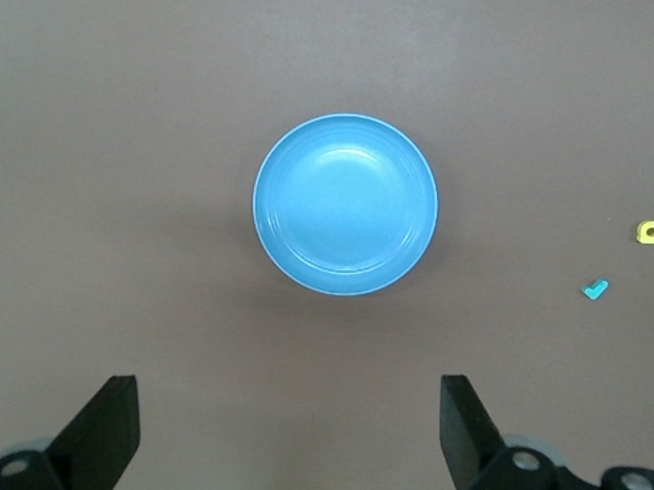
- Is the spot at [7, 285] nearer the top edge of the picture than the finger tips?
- Yes.
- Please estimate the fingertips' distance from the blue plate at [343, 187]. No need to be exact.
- About 41 cm.
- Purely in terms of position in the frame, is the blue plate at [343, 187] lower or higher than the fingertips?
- Higher.
